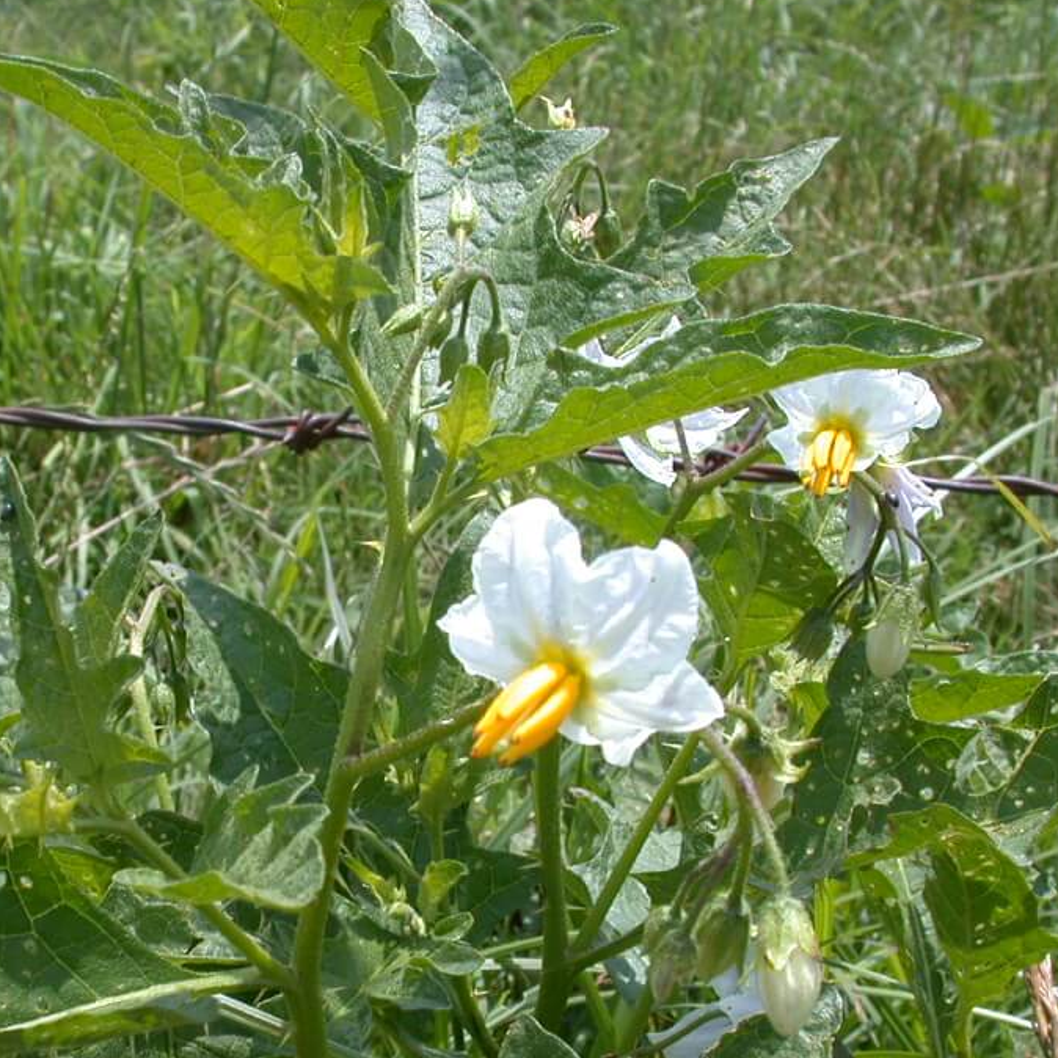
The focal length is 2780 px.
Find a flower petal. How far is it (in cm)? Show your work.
Position in the image: (528, 573)
Edges: (521, 658), (534, 499)
Apparent size = √((534 − 521)² + (658 − 499)²) = 160 px
True size ≈ 1.6 cm
Depth = focal length × true size ÷ apparent size = 2780 × 1.6 ÷ 160 = 27.8 cm
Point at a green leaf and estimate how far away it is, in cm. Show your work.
Position in the image: (702, 377)
Edges: (477, 449), (975, 341)
Apparent size = √((975 − 477)² + (449 − 341)²) = 510 px
True size ≈ 5.2 cm
Depth = focal length × true size ÷ apparent size = 2780 × 5.2 ÷ 510 = 28.3 cm
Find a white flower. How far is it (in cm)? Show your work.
Position in the image: (578, 641)
Edges: (471, 570), (710, 722)
Apparent size = √((710 − 471)² + (722 − 570)²) = 283 px
True size ≈ 2.9 cm
Depth = focal length × true size ÷ apparent size = 2780 × 2.9 ÷ 283 = 28.5 cm
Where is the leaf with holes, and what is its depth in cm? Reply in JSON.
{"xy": [187, 175], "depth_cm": 27.2}
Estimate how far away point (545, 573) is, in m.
0.280
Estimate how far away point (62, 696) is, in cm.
29.5
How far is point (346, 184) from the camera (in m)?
0.299
